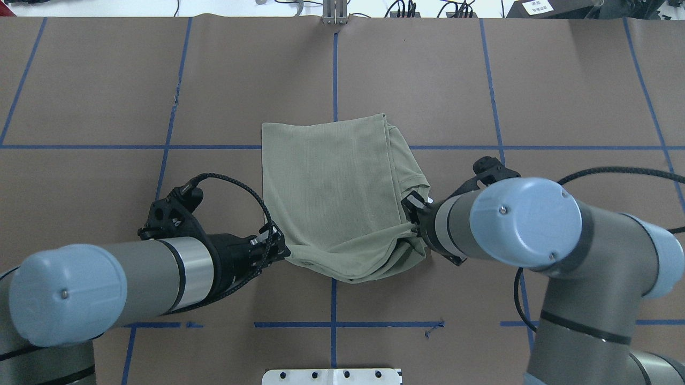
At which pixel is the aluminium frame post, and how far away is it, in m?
(334, 12), 0.992 m
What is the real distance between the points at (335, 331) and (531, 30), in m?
0.940
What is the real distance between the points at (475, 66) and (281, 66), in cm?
50.9
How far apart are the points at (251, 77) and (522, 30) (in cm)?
74.8
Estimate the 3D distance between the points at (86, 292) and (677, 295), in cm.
104.0
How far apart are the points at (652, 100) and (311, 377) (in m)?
1.050
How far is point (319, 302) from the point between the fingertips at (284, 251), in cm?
23.4
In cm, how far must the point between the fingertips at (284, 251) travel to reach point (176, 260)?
23.7
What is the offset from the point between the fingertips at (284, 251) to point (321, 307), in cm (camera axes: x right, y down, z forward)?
4.6, 14.4, 18.3
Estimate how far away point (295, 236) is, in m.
0.802
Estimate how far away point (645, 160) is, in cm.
89.6
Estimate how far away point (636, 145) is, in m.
0.906
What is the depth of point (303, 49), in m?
0.999
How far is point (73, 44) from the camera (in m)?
0.999
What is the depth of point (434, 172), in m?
0.880
